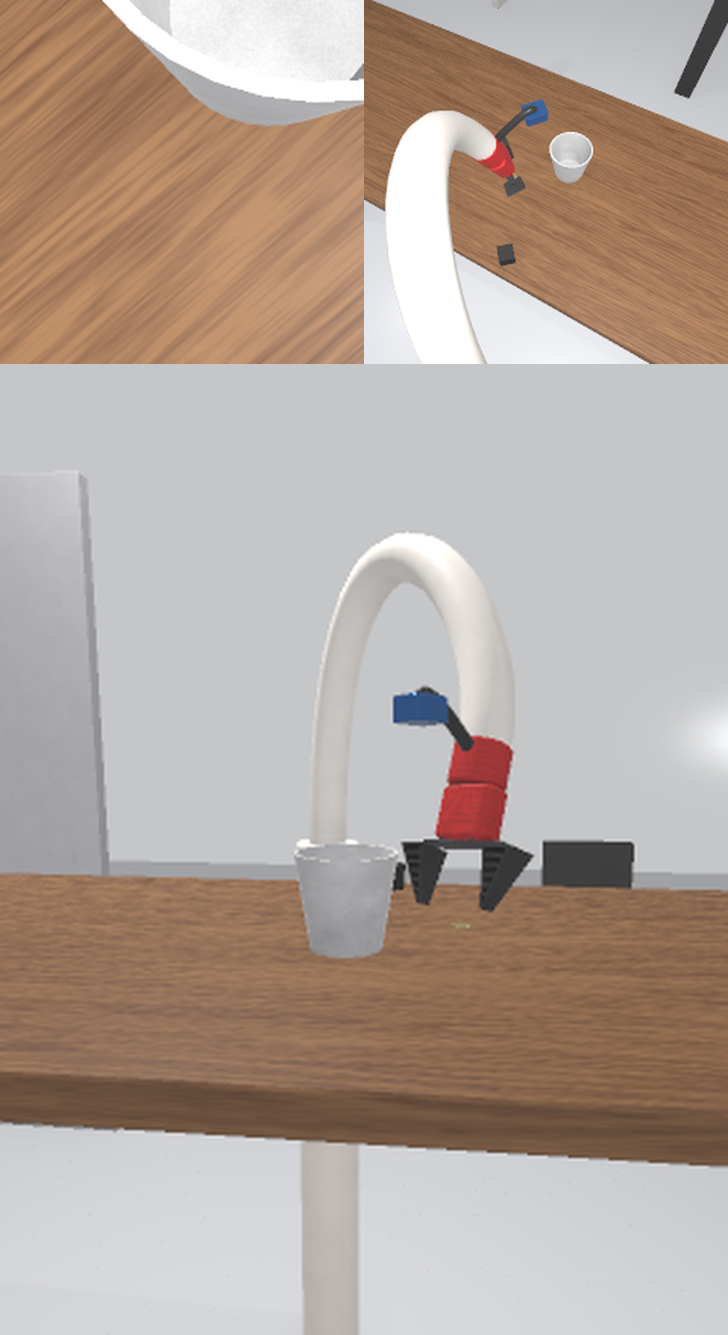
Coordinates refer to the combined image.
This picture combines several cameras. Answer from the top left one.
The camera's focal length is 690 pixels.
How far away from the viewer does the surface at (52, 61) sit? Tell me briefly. 192 mm, roughly.
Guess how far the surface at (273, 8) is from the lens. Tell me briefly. Maybe 188 mm.
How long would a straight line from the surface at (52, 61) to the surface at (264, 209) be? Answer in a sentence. That's roughly 72 mm.
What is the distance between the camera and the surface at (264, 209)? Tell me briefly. 185 mm or so.
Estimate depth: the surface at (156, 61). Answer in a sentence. I'd estimate 191 mm.
